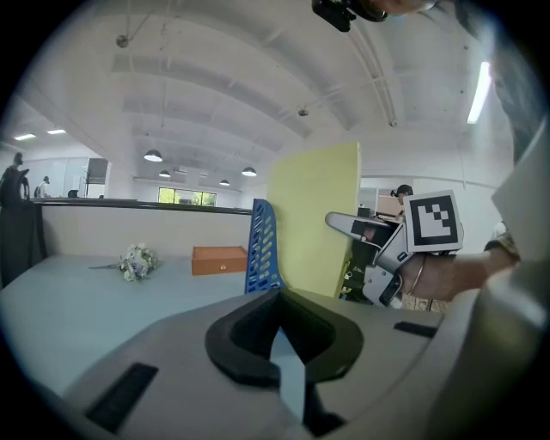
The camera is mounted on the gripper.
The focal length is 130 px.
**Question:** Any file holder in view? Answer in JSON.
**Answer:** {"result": true}

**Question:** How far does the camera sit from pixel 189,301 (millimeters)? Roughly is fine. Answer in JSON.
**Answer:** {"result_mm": 296}

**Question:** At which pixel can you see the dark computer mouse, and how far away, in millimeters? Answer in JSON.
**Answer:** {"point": null, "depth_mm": null}

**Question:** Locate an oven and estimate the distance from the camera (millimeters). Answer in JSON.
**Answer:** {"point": null, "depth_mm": null}

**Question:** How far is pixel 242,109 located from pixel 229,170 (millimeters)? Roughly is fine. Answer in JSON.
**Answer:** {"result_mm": 3435}

